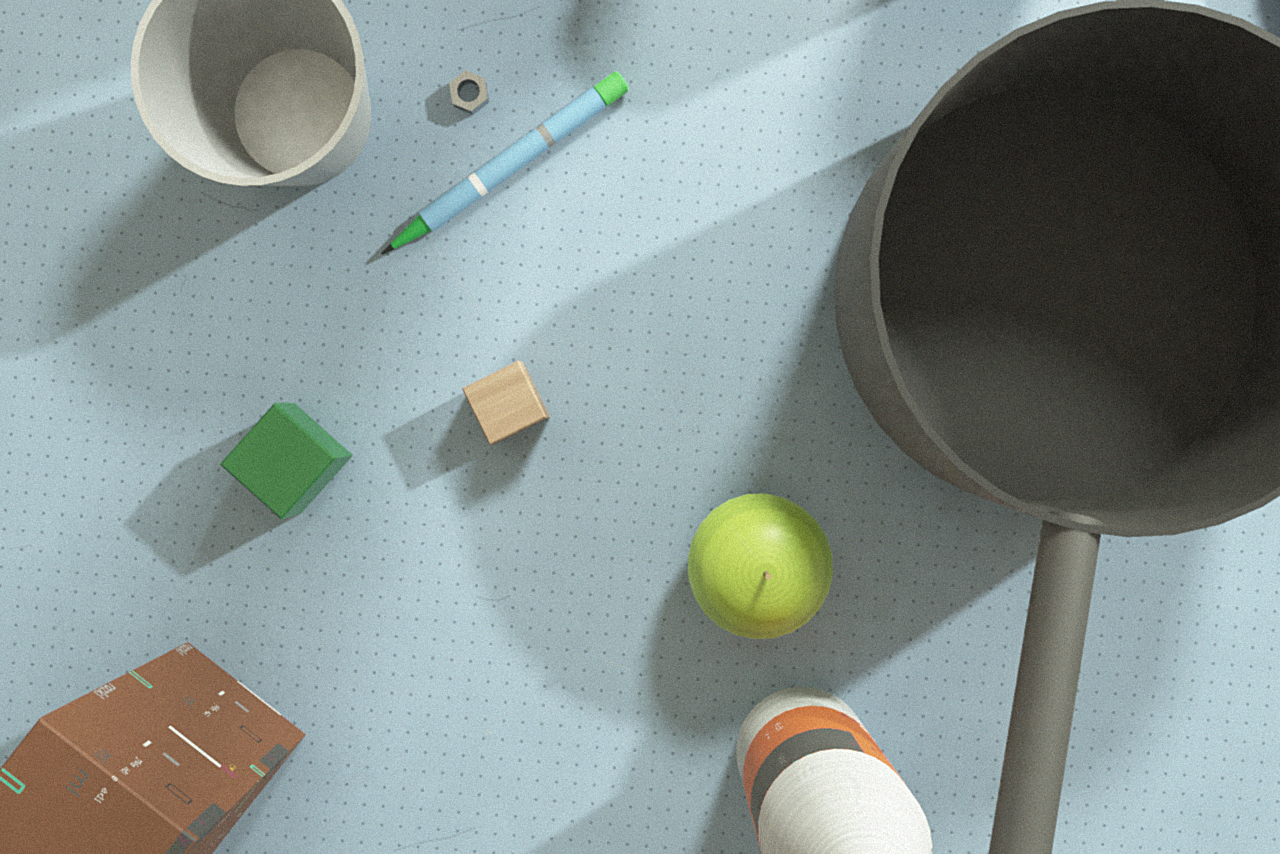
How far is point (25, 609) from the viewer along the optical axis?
622 mm

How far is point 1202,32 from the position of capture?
1.705 ft

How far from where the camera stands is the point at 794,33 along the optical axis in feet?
2.031

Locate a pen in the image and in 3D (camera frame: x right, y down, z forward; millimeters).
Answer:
(513,159), at (-57, -120, 609)

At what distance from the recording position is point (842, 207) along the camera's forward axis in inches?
24.41

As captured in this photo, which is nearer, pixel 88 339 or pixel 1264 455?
pixel 1264 455

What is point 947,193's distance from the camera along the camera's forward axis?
61.6 centimetres

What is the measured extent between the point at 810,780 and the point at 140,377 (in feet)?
1.156

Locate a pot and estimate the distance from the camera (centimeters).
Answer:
(1079,311), 61.7 centimeters

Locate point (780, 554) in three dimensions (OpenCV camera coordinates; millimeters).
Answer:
(58, 53, 565)

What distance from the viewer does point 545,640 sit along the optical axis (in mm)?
623

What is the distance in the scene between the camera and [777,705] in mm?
599

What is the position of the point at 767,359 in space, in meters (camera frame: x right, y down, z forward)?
(0.058, -0.031, 0.621)

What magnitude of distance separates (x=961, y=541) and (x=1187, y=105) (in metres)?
0.214

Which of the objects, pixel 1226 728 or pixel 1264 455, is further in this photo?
pixel 1226 728

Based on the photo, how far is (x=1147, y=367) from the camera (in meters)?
0.617

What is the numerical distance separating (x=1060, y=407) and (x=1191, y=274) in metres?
0.084

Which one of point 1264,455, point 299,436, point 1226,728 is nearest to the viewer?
point 1264,455

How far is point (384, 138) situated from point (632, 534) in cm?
21.3
